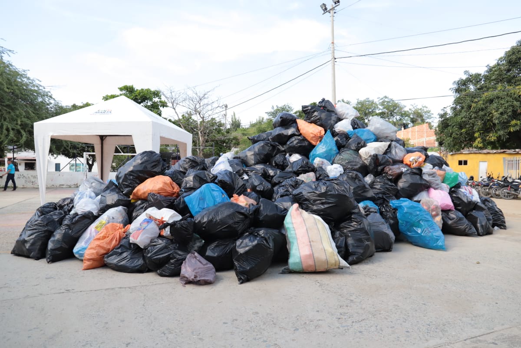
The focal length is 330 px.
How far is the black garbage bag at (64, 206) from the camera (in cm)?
463.7
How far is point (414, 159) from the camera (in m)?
5.215
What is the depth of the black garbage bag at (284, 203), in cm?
388.3
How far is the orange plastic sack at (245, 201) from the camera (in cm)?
393.9
